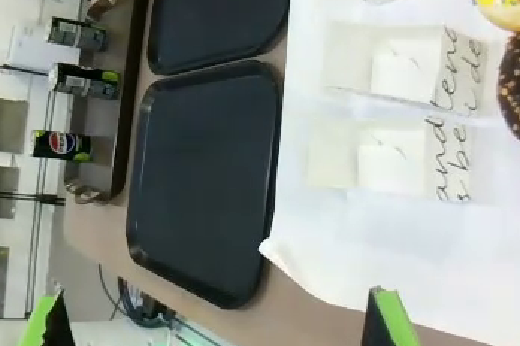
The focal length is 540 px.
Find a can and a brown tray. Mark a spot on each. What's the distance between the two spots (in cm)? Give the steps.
Can: pixel (51, 145), depth: about 96.5 cm
Brown tray: pixel (121, 18), depth: about 95.6 cm
Difference across the image: about 26.5 cm
Depth difference = 96.5 - 95.6 = 0.9 cm
Straight-line distance = sqrt(difference across the image^2 + depth difference^2) = sqrt(26.5^2 + 0.9^2) = 26.5 cm
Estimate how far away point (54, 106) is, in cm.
396.1
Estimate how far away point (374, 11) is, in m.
0.418
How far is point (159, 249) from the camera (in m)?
0.725
